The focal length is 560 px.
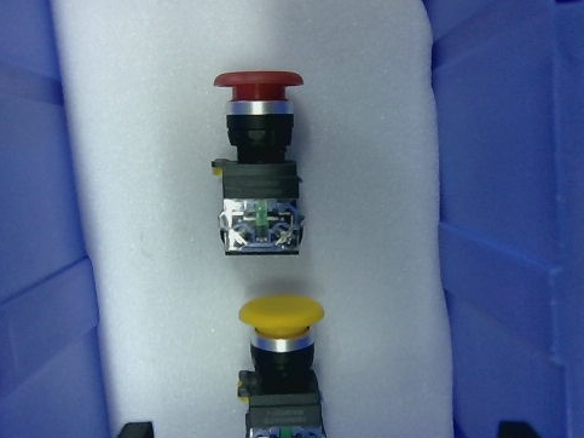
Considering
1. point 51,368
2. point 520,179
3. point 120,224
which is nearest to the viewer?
point 520,179

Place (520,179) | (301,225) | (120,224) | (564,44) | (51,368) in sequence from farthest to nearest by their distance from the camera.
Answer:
(120,224) → (301,225) → (51,368) → (520,179) → (564,44)

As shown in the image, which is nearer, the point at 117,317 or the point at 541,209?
the point at 541,209

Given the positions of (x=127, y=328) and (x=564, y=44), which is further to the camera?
(x=127, y=328)

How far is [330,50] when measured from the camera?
26.2 centimetres

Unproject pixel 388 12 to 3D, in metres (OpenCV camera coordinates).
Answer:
(0.044, -0.095, 0.260)

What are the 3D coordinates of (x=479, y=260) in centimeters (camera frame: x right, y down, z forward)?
(7.5, 1.7, 22.4)

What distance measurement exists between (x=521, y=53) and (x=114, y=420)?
0.242m

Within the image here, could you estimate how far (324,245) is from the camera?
27.2cm

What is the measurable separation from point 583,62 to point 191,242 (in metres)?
0.180

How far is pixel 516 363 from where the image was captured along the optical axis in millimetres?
201

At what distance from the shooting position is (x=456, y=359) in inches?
10.67

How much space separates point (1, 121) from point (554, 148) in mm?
187

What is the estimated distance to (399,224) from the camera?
27.2cm

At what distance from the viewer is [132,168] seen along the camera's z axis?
0.867 feet

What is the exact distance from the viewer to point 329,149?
0.267m

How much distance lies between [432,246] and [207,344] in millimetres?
120

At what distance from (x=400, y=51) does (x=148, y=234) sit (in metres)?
0.146

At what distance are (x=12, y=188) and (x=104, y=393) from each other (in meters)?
0.119

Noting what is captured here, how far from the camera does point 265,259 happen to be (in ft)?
0.892

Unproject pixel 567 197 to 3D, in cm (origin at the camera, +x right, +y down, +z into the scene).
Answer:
(7.9, -0.6, 16.3)

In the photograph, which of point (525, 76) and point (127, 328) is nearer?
point (525, 76)

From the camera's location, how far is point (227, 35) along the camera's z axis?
0.259 metres
